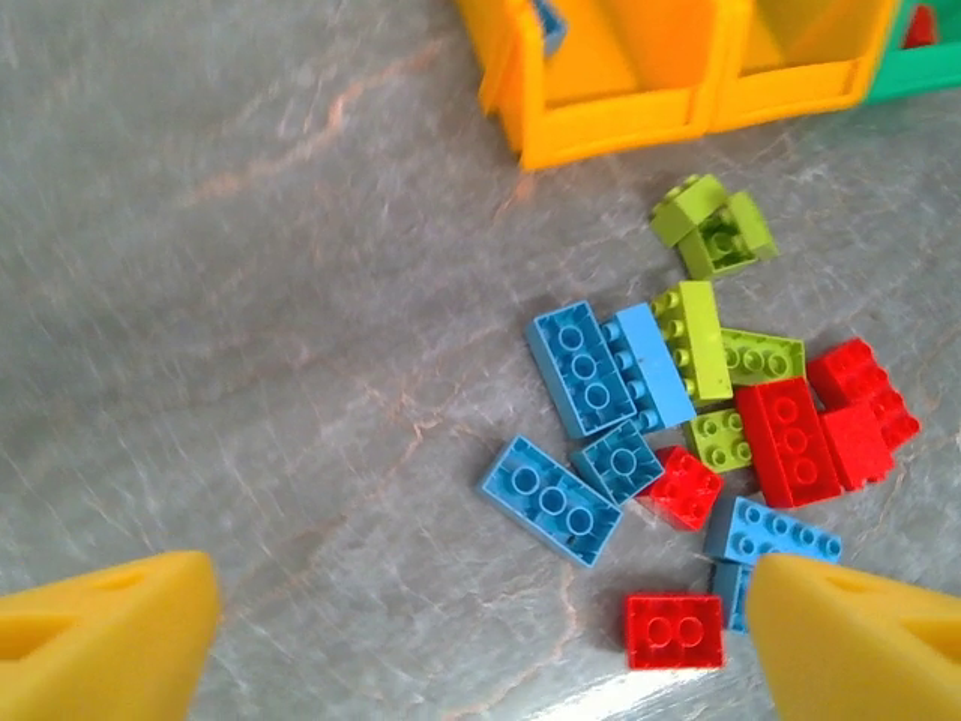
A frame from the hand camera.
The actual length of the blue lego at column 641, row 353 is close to 62 millimeters.
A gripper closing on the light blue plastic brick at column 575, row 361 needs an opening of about 36 millimeters.
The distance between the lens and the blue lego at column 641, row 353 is 296 millimeters.
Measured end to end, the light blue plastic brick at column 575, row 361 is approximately 64 millimeters.
